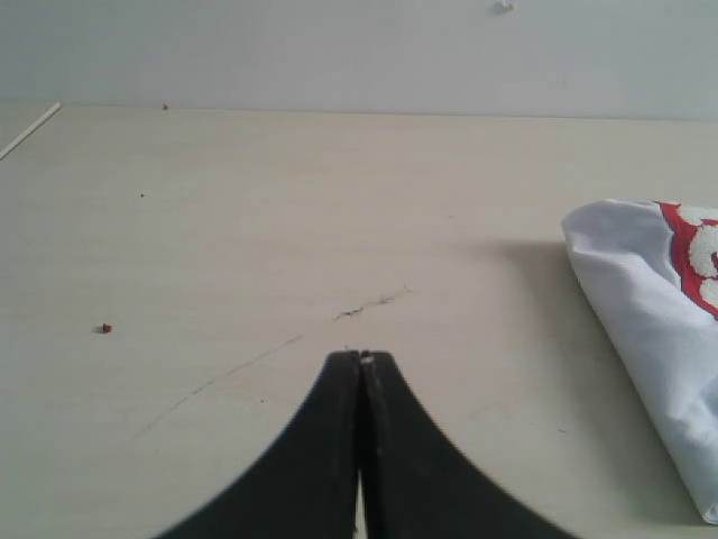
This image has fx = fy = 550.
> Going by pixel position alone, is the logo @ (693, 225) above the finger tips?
yep
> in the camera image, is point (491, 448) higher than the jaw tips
nope
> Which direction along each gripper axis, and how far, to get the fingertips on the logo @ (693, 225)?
right 9.3 inches, down 2.1 inches and forward 10.7 inches
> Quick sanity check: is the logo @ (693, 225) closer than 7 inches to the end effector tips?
nope
